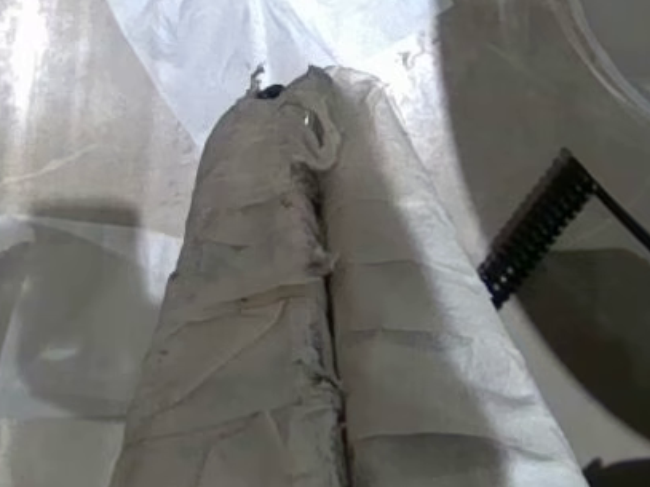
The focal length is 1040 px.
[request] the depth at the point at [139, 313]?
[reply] The depth is 57.7 cm.
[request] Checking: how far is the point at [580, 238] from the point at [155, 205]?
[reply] Approximately 24.3 cm.
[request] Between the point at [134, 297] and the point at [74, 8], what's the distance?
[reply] Somewhere around 16.5 cm.
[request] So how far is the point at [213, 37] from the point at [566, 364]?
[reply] It's about 27.5 cm.
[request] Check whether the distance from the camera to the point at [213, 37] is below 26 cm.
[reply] No.
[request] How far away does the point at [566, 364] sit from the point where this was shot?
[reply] About 62.1 cm.
